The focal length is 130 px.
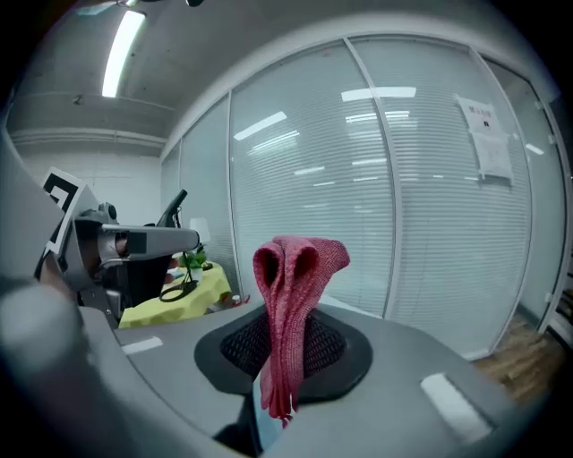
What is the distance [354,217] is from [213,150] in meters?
1.317

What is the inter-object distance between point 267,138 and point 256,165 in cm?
20.7

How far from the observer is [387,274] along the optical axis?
0.634 metres

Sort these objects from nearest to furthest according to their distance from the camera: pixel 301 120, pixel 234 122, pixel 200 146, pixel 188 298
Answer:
1. pixel 188 298
2. pixel 301 120
3. pixel 234 122
4. pixel 200 146

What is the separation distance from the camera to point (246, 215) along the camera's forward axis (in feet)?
3.290

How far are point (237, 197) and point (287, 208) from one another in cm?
45.2

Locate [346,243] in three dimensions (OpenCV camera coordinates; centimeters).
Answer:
(33.4, 7.5, 71.6)

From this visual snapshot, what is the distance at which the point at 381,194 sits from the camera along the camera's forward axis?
590 mm

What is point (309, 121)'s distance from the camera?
0.673 metres

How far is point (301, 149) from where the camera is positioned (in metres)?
0.733

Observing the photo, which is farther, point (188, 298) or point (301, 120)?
point (301, 120)

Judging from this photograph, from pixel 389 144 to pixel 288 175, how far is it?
59.1 centimetres

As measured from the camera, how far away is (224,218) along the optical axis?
1.114m

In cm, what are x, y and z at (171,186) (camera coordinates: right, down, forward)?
(-180.5, -68.6, 167.3)

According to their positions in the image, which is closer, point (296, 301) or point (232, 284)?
point (296, 301)

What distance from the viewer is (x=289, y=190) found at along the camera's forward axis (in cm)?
81.4

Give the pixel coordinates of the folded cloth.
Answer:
(293, 277)

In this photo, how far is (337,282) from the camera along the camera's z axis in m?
0.777
